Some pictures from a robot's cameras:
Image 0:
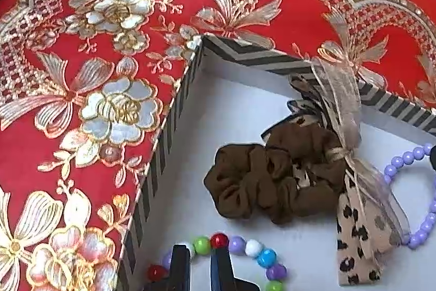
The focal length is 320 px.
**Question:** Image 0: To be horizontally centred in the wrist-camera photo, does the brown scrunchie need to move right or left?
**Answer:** Left

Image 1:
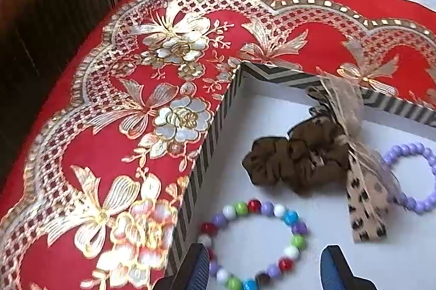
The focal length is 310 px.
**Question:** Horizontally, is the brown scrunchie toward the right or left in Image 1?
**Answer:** Right

